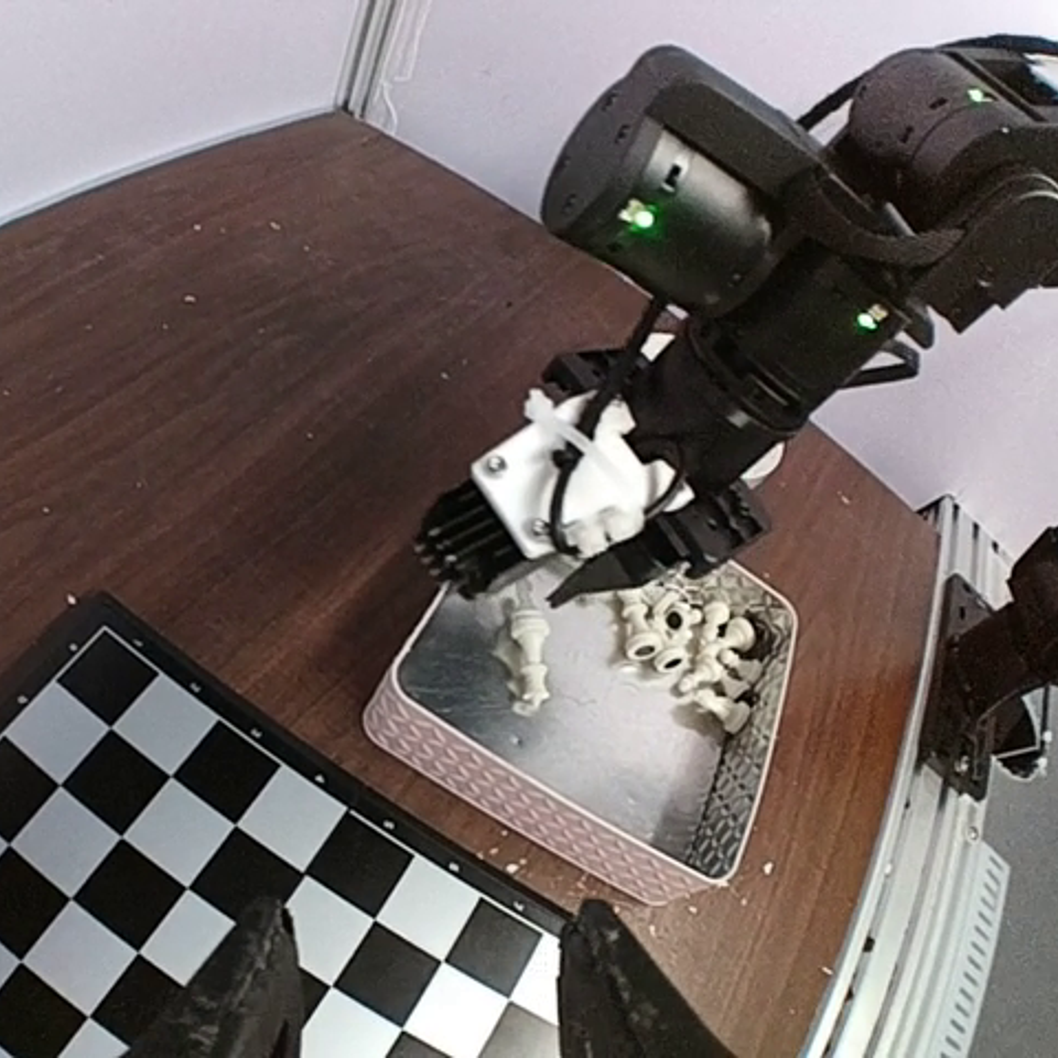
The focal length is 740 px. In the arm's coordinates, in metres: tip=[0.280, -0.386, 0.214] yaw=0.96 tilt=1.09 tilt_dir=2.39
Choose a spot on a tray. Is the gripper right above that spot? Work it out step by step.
Tray: at (492, 761)
Spot straight below the gripper: (294, 992)
Error right in the image ≈ 0.065 m
Error up in the image ≈ 0.088 m
Image right, in the arm's axes = (cos(yaw), sin(yaw)) = (cos(0.96), sin(0.96)) = (0.574, 0.819)
Image up, in the arm's axes = (-sin(yaw), cos(yaw)) = (-0.819, 0.574)
Move = error right × image right + error up × image up = 0.065 × (0.574, 0.819) + 0.088 × (-0.819, 0.574) = (-0.035, 0.104) m
New position = tip + move = (0.280, -0.386) + (-0.035, 0.104) = (0.245, -0.282) m
Distance to move = √((-0.035)² + 0.104²) = 0.110 m
Lined up (within 0.02 m)? 0.110 ≥ 0.02, so no
